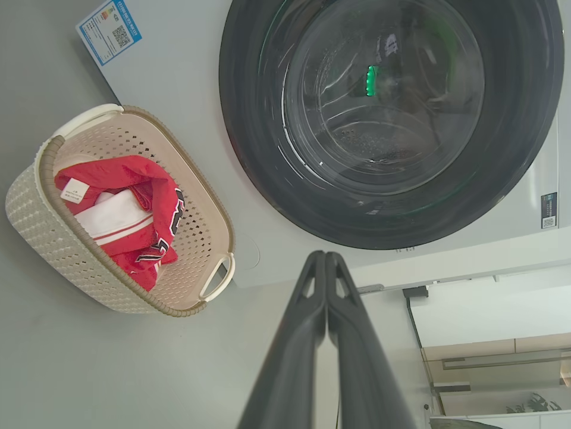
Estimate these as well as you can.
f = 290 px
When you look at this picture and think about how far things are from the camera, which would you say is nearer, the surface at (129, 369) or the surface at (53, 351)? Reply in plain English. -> Looks like the surface at (53, 351).
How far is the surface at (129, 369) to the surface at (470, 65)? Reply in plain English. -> About 743 millimeters, straight-line.
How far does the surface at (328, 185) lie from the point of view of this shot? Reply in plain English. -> It's 511 millimeters away.
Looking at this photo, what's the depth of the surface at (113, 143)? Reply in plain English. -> 448 millimeters from the camera.
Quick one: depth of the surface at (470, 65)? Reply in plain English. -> It's about 395 millimeters away.
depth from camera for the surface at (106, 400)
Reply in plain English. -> 480 millimeters or so.
